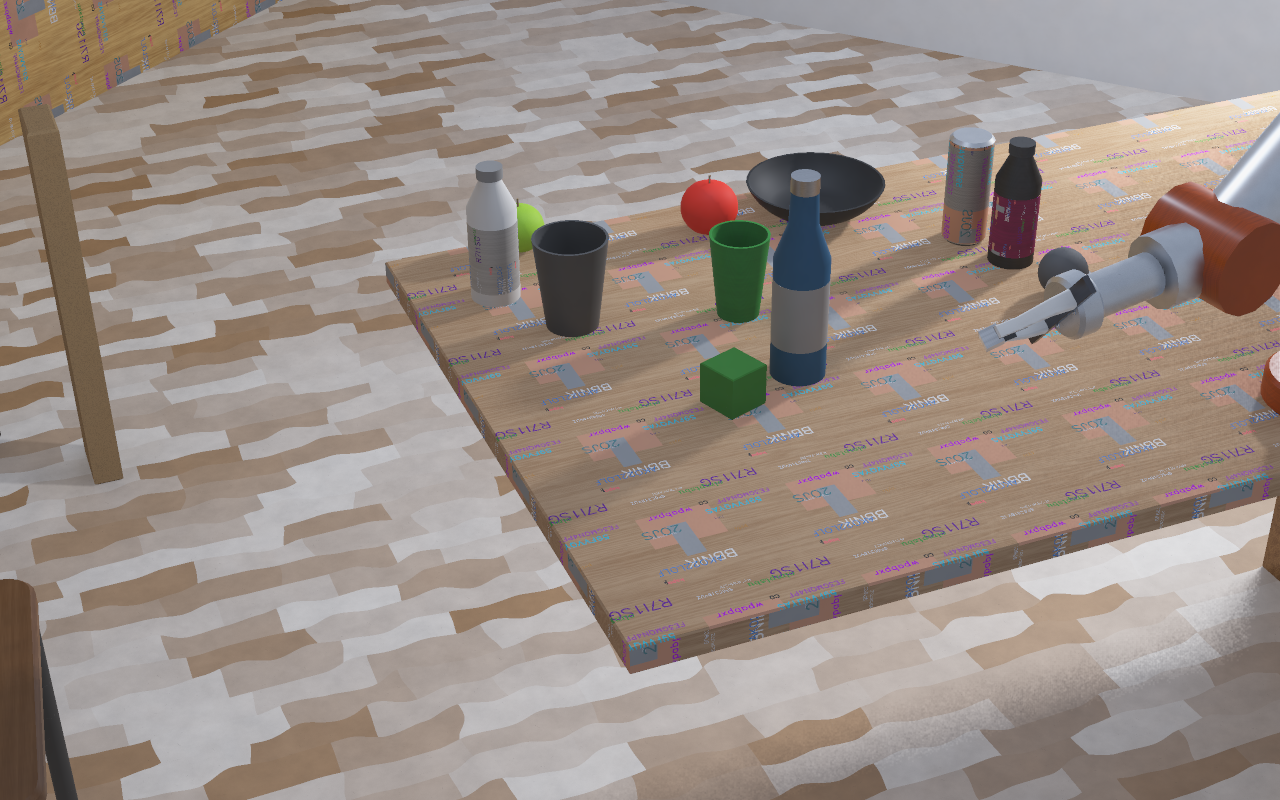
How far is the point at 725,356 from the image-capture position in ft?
6.453

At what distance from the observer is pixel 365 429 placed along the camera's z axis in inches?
140.63

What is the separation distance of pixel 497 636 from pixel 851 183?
106.0 cm

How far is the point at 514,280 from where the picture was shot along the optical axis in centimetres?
215.2

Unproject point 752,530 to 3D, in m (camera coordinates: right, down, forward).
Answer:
(0.106, 0.123, 1.792)

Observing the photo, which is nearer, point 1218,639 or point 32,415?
point 1218,639

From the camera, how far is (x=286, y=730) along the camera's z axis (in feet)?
9.419

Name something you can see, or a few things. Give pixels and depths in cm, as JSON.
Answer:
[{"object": "cup", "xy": [571, 274], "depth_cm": 204.5}]

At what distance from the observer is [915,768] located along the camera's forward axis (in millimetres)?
2792

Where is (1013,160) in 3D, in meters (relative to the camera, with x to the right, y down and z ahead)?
(0.426, -0.273, 2.166)

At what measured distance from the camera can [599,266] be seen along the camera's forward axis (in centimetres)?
205.8

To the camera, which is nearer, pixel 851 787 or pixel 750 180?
pixel 750 180

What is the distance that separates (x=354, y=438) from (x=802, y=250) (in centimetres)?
177.5

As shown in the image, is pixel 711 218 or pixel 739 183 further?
pixel 739 183

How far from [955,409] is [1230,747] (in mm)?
1138

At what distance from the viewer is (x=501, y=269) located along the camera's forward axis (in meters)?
2.133

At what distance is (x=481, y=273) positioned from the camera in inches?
84.13

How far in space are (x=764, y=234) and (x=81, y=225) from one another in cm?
260.8
